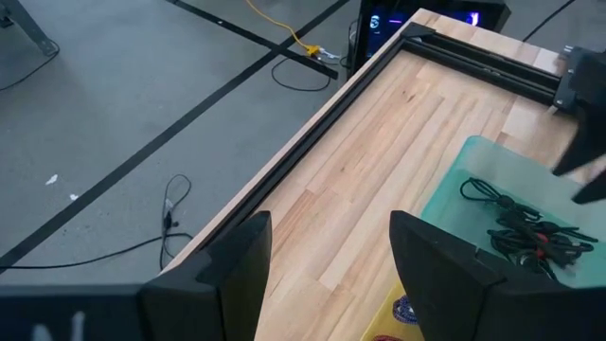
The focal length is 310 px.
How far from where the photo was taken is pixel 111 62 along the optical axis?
200.2cm

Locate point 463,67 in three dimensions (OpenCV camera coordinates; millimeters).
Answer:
(325, -217, 626)

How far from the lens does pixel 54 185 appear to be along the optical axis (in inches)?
57.83

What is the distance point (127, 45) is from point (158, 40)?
21.0 centimetres

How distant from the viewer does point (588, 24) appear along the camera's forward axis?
2.334m

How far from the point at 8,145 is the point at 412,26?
80.21 inches

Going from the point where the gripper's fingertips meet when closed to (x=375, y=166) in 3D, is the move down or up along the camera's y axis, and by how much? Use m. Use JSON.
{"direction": "up", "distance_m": 0.031}

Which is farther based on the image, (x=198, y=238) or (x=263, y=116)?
(x=263, y=116)

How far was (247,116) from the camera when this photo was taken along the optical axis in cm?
173.9

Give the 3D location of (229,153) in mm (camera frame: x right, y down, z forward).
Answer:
(-390, -100, 1576)

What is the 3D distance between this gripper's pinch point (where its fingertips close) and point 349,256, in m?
0.324

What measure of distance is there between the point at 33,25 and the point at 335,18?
2017mm

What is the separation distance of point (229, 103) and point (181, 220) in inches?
29.94

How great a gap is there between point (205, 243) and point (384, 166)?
0.298m

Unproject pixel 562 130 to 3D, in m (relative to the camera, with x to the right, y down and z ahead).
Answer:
(0.459, -0.077, 0.541)

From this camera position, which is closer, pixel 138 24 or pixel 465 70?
pixel 465 70

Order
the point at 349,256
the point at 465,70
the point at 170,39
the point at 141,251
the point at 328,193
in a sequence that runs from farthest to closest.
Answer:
the point at 170,39 → the point at 141,251 → the point at 465,70 → the point at 328,193 → the point at 349,256

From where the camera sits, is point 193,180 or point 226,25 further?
point 226,25

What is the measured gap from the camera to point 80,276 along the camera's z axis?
122.5cm

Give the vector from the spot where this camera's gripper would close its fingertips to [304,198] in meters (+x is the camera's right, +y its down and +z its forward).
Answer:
(-0.012, 0.019, 0.357)

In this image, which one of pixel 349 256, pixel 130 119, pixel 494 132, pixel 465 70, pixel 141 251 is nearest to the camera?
pixel 349 256

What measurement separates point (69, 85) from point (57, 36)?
0.601m

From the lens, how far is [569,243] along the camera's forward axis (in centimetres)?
39.8

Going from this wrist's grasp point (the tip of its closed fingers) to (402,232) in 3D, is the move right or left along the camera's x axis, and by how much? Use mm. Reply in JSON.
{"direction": "right", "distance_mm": 20}

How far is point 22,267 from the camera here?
1.248m

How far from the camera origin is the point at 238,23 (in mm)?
2328

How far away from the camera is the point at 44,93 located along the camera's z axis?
183.1 cm
